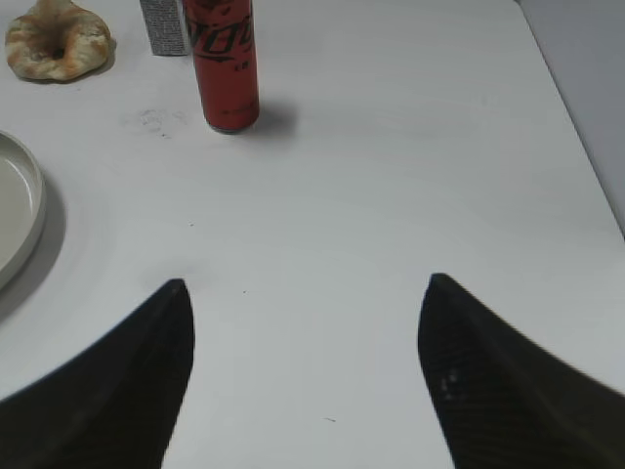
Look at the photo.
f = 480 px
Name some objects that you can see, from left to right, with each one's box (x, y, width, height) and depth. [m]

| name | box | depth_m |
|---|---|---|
| white plate | [0, 132, 46, 156] | 0.403 |
| bagel | [5, 0, 105, 81] | 0.513 |
| gray box | [140, 0, 49, 56] | 0.503 |
| red soda can | [184, 0, 76, 133] | 0.385 |

